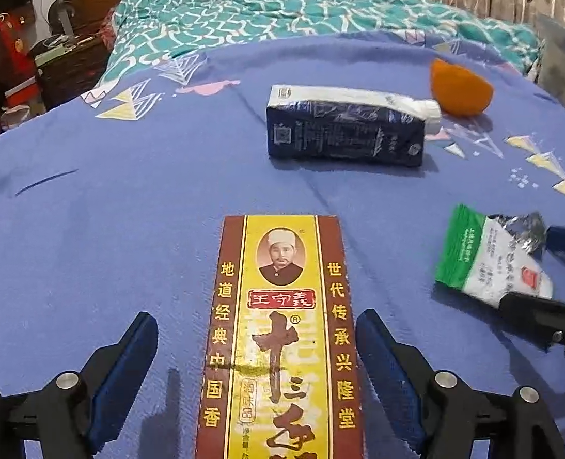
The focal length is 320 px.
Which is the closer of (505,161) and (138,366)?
(138,366)

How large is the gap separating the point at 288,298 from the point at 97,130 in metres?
0.31

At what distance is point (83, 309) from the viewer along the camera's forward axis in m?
0.15

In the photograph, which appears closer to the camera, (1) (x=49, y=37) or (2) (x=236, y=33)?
(2) (x=236, y=33)

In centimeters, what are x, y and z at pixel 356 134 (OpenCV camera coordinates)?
(5.3, -6.8, 21.6)

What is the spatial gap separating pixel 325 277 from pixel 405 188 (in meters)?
0.12

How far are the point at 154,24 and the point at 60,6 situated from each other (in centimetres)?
115.5

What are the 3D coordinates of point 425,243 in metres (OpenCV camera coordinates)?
(0.089, 0.008, 0.182)

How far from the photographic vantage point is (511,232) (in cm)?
16.9

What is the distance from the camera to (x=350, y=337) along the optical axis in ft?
0.38

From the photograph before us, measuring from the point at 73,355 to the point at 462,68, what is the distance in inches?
16.28

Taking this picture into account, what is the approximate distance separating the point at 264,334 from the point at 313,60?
43.9 cm

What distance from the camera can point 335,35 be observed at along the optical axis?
19.99 inches

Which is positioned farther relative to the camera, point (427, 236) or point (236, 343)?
point (427, 236)

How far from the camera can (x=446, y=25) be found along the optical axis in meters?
0.74

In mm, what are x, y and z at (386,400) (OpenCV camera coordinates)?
(32, 51, 82)

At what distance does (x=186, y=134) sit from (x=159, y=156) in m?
0.04

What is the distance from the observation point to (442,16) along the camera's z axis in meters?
0.80

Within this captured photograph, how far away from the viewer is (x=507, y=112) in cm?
34.5

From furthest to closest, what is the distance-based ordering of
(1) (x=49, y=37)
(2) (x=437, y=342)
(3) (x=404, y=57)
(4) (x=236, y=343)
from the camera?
(1) (x=49, y=37) > (3) (x=404, y=57) > (2) (x=437, y=342) > (4) (x=236, y=343)

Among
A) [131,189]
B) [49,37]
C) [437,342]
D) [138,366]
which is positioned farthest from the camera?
[49,37]

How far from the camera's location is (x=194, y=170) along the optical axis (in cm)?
23.5

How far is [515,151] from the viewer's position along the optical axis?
0.889 feet
